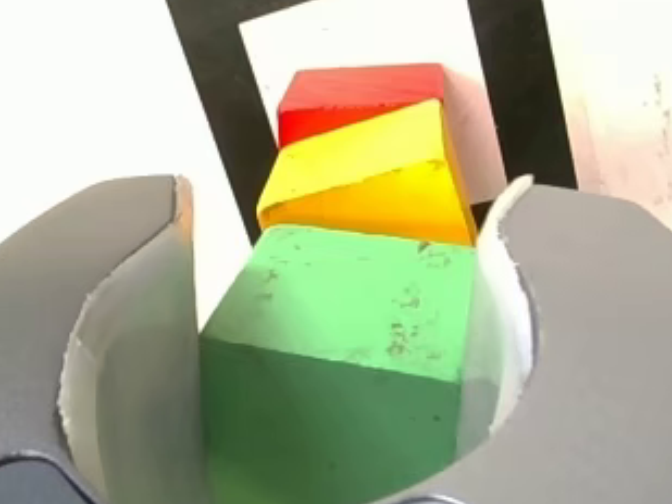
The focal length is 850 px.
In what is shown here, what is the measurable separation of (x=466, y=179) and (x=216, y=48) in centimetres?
8.2

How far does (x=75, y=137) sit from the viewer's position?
261 mm

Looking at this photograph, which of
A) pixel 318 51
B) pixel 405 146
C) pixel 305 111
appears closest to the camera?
pixel 405 146

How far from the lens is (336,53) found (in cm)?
24.4

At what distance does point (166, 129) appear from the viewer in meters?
0.257

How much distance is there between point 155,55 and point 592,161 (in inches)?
5.06

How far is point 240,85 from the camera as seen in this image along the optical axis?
25.0 cm

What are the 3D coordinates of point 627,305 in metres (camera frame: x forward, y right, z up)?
(0.085, 0.027, -0.005)

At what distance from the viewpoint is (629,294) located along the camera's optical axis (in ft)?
0.282

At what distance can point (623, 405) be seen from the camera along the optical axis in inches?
2.89

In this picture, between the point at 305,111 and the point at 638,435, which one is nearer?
the point at 638,435

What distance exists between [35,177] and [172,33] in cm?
6.8

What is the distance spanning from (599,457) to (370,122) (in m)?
0.142

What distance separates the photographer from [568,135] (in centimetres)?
25.0

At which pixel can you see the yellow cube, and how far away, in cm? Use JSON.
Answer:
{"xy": [375, 177], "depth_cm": 17.3}

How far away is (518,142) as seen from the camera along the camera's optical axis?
251 mm

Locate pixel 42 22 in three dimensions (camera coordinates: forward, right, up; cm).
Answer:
(24.6, -8.8, 6.9)

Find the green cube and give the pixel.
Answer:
(342, 361)

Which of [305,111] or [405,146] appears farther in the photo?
[305,111]
